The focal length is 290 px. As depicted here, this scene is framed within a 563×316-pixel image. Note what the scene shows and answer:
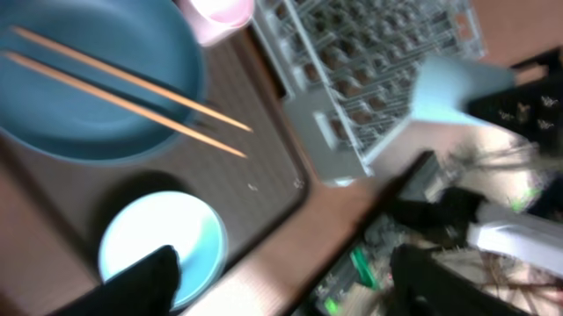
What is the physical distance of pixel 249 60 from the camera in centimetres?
41.3

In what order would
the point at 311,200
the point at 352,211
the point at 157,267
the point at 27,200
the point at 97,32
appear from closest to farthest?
the point at 157,267
the point at 27,200
the point at 97,32
the point at 311,200
the point at 352,211

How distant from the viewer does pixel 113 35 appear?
318 mm

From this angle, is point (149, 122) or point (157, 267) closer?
point (157, 267)

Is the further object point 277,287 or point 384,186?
point 384,186

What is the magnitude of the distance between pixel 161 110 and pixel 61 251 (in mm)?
180

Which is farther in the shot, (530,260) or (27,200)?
(530,260)

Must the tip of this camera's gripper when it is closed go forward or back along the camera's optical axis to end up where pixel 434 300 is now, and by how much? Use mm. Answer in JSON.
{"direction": "back", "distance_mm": 28}

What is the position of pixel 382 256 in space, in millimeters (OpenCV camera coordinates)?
(179, 179, 519)

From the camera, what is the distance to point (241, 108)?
1.328ft

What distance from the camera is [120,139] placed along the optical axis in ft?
1.028

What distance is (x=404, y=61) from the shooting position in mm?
596

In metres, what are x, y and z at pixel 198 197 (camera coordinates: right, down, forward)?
(-0.109, 0.050, 0.365)

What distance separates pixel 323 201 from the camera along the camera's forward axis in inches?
19.01

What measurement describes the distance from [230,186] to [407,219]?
1.080 feet

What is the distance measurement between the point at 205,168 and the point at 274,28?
0.667 ft

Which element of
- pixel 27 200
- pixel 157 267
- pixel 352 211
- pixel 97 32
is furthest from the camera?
pixel 352 211

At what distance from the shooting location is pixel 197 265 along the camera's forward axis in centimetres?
33.6

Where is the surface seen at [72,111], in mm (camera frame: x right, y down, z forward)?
(-220, -49, 295)

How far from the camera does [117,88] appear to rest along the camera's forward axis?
317 millimetres

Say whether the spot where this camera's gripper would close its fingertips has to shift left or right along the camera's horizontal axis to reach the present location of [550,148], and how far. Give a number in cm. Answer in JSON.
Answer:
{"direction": "right", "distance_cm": 22.6}

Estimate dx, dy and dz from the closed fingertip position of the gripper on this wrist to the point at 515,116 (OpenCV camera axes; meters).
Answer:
(0.206, -0.071, 0.155)

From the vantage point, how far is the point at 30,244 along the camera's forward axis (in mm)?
273

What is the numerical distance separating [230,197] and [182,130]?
0.124 meters

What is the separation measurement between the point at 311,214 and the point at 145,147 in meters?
0.274

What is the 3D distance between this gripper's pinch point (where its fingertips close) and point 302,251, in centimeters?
37.9

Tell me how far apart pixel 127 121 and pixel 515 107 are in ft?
1.266
